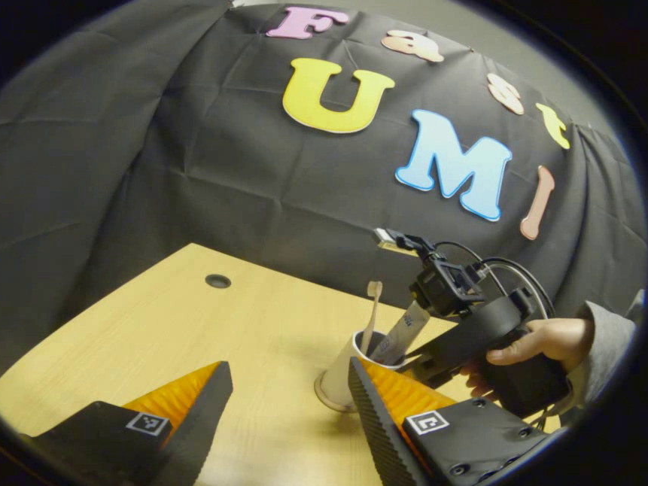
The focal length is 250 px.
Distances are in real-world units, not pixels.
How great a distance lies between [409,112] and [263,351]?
88.0 centimetres

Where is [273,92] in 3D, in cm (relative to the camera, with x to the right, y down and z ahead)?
(-14.9, -59.9, 66.9)

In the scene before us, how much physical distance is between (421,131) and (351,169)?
0.303 m

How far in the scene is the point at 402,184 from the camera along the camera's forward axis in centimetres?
74.0

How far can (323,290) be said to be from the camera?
68.0 centimetres

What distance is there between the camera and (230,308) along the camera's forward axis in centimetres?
43.0

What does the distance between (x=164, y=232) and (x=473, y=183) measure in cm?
117.2

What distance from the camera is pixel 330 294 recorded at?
0.666 metres

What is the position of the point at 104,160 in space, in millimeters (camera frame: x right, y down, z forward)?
(-756, -363, 540)

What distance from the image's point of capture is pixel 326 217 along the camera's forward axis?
2.514ft

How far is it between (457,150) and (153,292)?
0.996m

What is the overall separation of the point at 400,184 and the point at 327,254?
14.01 inches

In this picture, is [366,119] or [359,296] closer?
[366,119]

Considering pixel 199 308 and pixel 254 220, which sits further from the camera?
pixel 254 220

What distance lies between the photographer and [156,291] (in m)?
0.373

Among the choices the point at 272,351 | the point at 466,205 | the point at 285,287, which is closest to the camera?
the point at 272,351

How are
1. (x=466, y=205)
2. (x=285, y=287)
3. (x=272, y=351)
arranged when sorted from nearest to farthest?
1. (x=272, y=351)
2. (x=285, y=287)
3. (x=466, y=205)

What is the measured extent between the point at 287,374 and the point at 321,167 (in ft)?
2.146

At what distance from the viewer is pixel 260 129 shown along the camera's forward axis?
703 millimetres

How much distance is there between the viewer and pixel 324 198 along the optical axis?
0.754m

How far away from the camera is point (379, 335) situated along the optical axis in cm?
31.5

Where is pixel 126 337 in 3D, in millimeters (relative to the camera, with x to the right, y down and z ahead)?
(-282, 153, 236)

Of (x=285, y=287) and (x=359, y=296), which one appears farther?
(x=359, y=296)
